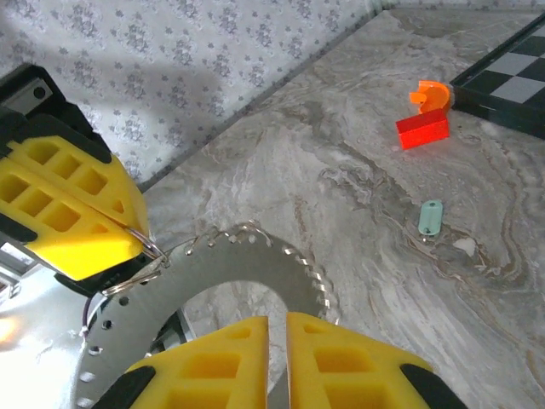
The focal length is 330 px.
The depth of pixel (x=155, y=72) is 25.6 inches.
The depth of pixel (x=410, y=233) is 14.5 inches.
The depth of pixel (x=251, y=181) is 22.0 inches.
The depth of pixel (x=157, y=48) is 24.8 inches.
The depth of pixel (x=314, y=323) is 3.3 inches.
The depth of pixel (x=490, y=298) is 11.6 inches.
